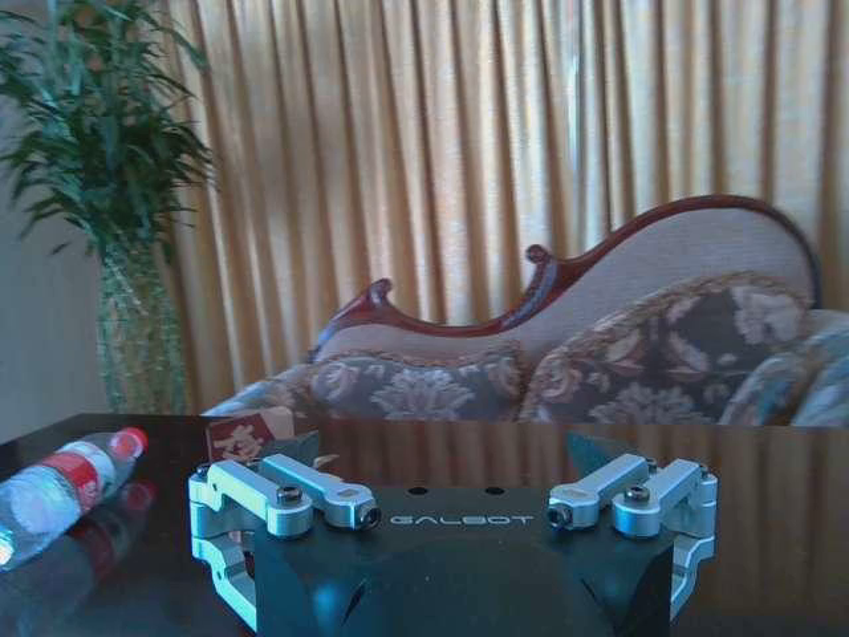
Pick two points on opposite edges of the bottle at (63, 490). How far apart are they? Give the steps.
Actual size ≈ 6.1 cm
Endpoints: (42, 459), (81, 516)
Size in pixels = √((81 - 42)² + (516 - 459)²) = 69 px
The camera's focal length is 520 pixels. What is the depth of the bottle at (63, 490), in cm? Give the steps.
Distance = focal length · actual size / size in pixels = 520 · 6.1 / 69 = 46.0 cm
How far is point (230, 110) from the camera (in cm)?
251.8
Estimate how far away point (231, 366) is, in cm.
275.1
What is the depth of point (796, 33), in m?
1.89
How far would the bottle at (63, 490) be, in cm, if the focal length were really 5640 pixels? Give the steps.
Distance = focal length · actual size / size in pixels = 5640 · 6.1 / 69 = 498.6 cm
